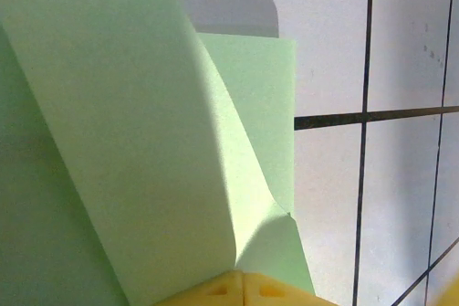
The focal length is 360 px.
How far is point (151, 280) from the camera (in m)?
0.072
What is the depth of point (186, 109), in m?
0.068
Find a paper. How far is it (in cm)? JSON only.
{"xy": [139, 111], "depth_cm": 6.2}
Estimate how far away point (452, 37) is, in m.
0.208
